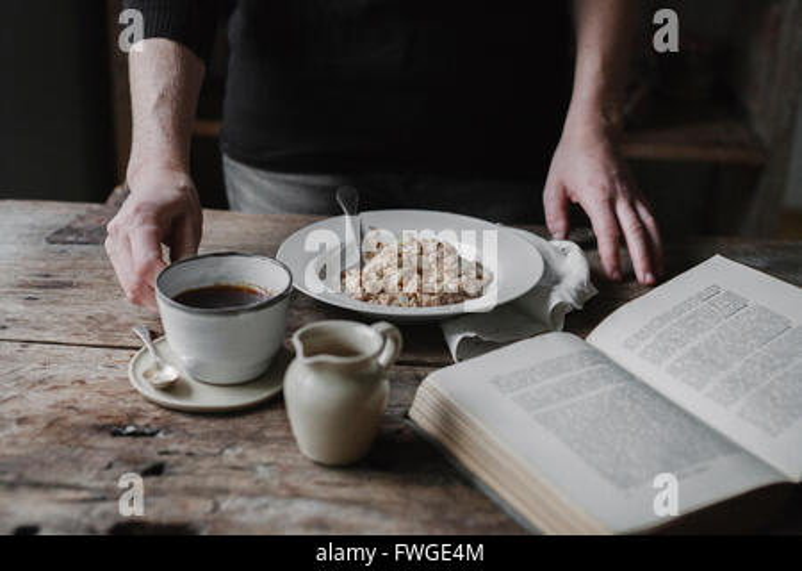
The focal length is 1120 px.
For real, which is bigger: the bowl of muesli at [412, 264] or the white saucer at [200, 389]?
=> The bowl of muesli.
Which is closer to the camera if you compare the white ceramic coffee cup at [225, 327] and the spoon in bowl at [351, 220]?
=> The white ceramic coffee cup.
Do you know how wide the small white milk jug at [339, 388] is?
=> About 0.072 m.
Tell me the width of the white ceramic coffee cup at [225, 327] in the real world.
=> About 0.098 m.
